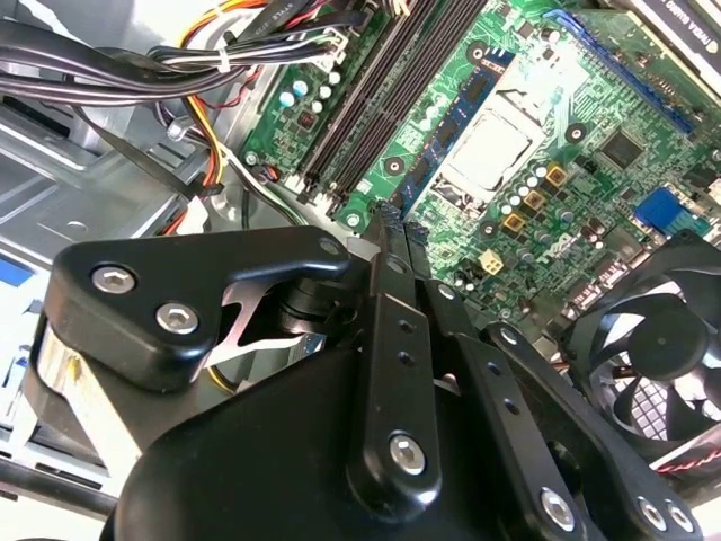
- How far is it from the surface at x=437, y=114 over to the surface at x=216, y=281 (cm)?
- 20.0 centimeters
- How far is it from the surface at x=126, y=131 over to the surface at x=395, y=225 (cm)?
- 15.4 centimeters
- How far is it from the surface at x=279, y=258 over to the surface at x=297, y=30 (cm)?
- 12.3 centimeters
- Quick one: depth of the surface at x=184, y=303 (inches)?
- 3.0 inches
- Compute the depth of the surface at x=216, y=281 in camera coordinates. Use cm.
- 8.6 centimeters
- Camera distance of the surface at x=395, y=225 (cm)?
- 15.7 centimeters
